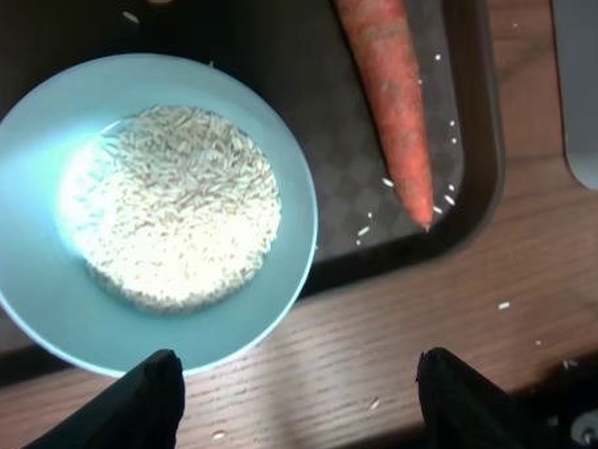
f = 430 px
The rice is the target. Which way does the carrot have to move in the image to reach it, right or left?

Left.

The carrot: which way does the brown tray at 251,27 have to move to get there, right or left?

Right.

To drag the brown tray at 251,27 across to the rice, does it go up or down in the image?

Down.

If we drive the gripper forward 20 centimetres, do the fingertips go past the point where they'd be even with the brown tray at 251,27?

Yep.

